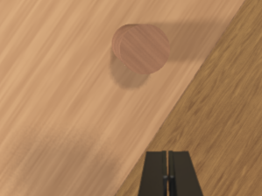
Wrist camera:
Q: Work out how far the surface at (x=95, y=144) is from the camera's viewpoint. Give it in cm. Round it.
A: Roughly 36 centimetres.
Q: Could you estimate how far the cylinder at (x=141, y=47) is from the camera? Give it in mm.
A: Roughly 270 millimetres.
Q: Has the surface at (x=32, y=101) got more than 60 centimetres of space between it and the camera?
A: No.
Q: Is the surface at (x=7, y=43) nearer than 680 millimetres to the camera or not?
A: Yes.
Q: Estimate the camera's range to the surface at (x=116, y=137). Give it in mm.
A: Roughly 366 millimetres.
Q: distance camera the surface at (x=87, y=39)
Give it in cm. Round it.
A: Roughly 34 centimetres.
